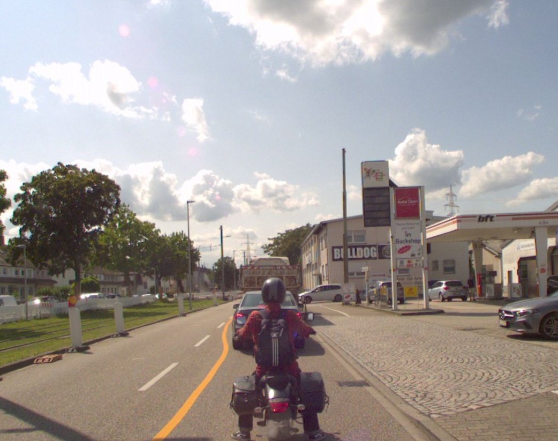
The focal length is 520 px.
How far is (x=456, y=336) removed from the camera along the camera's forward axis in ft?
43.8

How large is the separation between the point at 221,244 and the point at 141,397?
2489 inches

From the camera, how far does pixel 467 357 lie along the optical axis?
9.58m

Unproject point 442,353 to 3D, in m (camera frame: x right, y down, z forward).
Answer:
(3.30, 2.68, 10.36)

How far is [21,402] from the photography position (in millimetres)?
7257

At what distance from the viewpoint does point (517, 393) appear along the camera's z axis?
662cm

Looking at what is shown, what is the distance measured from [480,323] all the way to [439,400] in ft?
37.8

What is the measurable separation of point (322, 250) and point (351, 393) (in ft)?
157

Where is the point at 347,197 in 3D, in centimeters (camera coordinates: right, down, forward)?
(480, -150, 3759)

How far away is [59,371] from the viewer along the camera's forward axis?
33.7 ft

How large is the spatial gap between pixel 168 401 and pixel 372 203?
67.4 ft

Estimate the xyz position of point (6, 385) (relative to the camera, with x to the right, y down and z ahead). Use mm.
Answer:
(-4945, 2942, 8969)

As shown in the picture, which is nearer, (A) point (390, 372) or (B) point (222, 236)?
(A) point (390, 372)

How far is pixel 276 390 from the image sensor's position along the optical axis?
454cm

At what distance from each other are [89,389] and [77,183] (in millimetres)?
35836

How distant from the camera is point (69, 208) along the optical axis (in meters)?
39.3

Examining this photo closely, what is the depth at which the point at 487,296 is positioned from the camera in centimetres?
3562

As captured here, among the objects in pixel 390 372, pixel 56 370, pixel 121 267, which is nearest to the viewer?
pixel 390 372

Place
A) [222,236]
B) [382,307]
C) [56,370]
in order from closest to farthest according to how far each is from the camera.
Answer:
1. [56,370]
2. [382,307]
3. [222,236]

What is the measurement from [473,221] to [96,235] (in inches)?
1233

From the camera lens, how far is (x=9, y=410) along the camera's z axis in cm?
671

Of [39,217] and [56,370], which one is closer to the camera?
[56,370]

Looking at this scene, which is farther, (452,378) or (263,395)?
(452,378)
